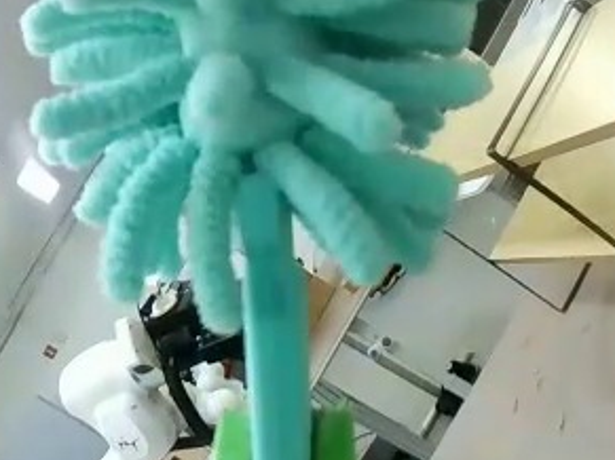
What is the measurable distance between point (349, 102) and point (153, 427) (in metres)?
0.90

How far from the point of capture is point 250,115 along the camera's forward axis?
10.0 centimetres

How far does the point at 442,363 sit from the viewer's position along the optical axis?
3071 mm

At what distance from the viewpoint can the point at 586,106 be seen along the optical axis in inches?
23.83

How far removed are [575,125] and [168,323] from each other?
54.5 centimetres

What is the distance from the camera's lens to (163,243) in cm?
10.8

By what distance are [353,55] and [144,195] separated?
3.5 cm

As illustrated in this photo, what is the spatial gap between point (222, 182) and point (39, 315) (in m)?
6.05

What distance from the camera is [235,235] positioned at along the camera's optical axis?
106 millimetres

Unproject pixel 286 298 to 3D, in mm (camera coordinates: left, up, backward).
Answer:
(3, -10, -111)

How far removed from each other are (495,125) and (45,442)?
5.73 meters

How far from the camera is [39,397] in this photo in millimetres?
5749

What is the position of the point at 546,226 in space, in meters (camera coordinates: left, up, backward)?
(-0.334, 0.005, -1.032)

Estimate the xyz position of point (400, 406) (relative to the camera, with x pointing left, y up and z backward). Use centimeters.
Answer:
(-37.6, -70.5, -299.0)

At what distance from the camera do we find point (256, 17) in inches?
3.89

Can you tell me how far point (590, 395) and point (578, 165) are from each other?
0.33 metres

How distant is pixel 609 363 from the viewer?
3.225 feet

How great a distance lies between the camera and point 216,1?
9.7 cm
